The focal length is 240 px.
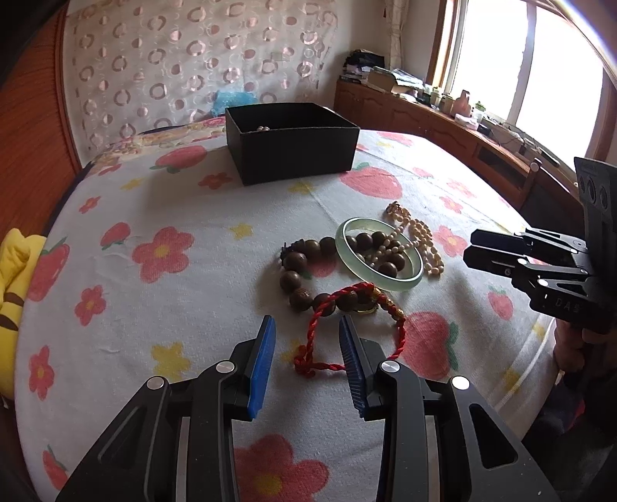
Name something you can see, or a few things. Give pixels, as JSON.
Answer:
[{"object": "red cord bracelet", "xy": [328, 332]}, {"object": "pale green jade bangle", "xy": [380, 251]}]

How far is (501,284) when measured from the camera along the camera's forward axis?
174mm

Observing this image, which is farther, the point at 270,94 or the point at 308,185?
the point at 270,94

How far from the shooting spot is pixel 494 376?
115 mm

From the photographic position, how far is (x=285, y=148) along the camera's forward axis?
0.677 ft

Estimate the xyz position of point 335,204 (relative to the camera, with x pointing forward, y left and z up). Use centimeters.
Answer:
(21.5, -2.5, 5.3)

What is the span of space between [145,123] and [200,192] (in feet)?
6.550

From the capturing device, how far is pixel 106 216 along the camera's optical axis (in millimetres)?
180

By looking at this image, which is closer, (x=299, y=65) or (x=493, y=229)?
(x=493, y=229)

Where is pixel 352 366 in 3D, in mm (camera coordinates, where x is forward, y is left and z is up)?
(85, -17, -40)

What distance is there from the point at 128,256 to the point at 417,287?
0.226 m

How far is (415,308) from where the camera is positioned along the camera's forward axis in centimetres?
14.9

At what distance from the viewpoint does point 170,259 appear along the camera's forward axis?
0.507 feet

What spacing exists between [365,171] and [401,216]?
3.54 inches

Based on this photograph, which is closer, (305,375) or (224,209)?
(305,375)

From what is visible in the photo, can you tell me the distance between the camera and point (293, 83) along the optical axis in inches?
64.81

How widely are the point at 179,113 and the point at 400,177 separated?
6.593 feet

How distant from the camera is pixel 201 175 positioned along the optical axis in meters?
0.232
